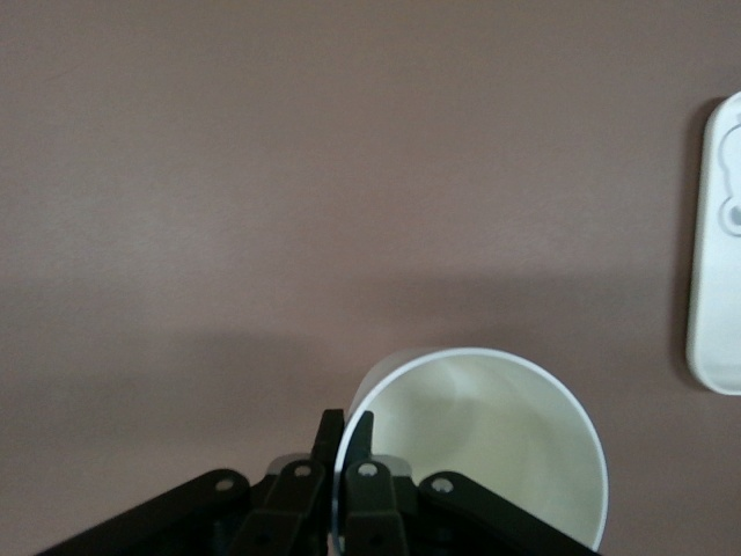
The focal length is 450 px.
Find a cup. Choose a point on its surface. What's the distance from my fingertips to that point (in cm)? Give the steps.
Where the fingertips would meet: at (346, 452), depth ≈ 16.4 cm
Cup: at (475, 411), depth ≈ 19.5 cm
Ahead = object depth - fingertip depth = 19.5 - 16.4 = 3.1 cm
Right of the fingertips ≈ 5.4 cm
Down from the fingertips ≈ -0.6 cm
Distance = √(ahead² + right² + down²) = √(3.1² + 5.4² + (-0.6)²) = 6.3 cm
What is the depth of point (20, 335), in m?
0.286
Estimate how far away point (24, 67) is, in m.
0.280
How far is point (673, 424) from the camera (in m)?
0.336
